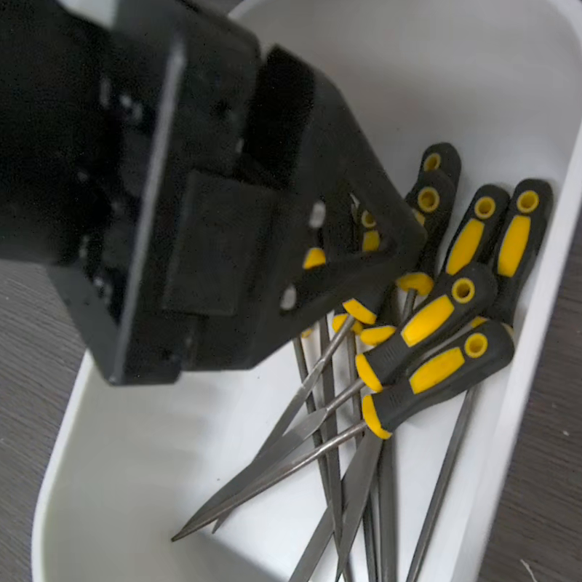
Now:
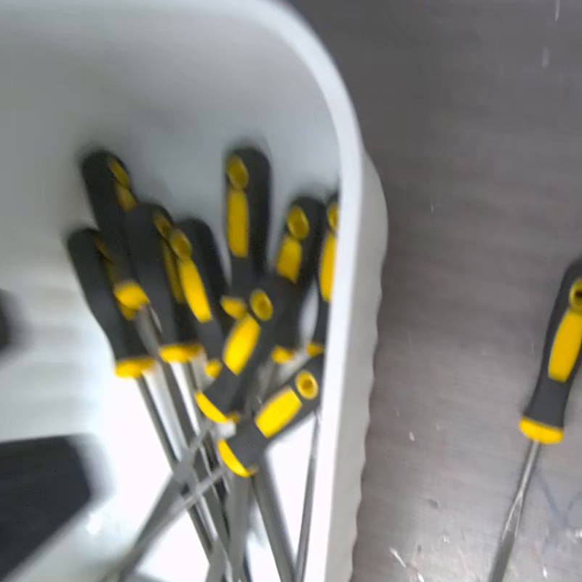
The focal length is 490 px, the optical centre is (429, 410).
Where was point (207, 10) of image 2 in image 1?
out of view
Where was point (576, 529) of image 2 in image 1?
out of view
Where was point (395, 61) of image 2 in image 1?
out of view
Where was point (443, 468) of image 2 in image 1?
out of view
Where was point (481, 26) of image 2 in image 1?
out of view
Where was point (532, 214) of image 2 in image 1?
out of view
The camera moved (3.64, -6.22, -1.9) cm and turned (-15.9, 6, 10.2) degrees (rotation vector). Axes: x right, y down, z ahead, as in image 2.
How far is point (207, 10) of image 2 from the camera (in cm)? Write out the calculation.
Same point in image 1: out of view, so can't triangulate
Estimated depth ≈ 13.0 cm
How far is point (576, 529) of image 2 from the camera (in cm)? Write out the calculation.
Same point in image 1: out of view, so can't triangulate
Estimated depth ≈ 19.5 cm
